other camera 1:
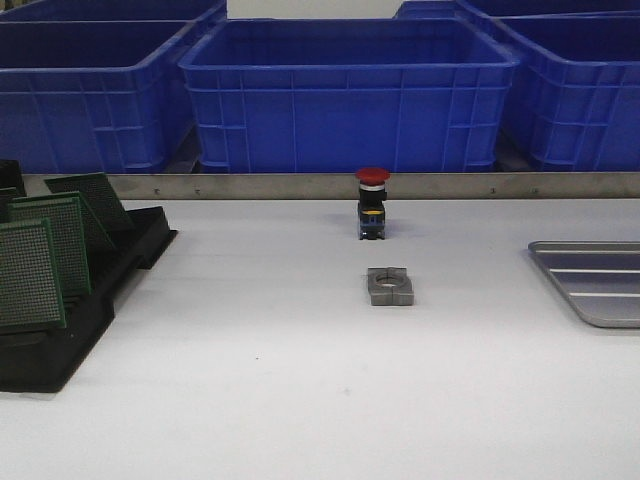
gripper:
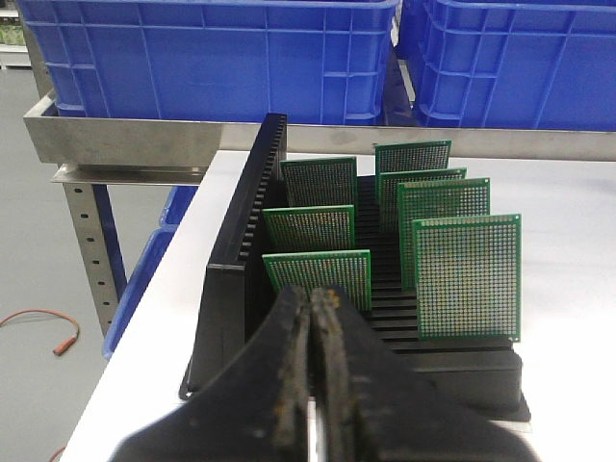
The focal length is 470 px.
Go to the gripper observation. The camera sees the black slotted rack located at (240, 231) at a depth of 10.9 inches.
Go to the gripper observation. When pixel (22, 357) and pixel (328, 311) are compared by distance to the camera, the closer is pixel (328, 311).
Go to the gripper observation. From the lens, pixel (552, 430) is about 10.7 inches away.
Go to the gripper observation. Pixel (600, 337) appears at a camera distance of 13.3 inches.
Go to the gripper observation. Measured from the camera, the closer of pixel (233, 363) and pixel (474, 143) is pixel (233, 363).
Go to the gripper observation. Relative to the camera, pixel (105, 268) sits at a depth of 34.7 inches.
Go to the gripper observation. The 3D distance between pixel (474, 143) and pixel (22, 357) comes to 50.5 inches.
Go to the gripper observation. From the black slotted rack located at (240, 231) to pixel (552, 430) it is 8.4 inches.
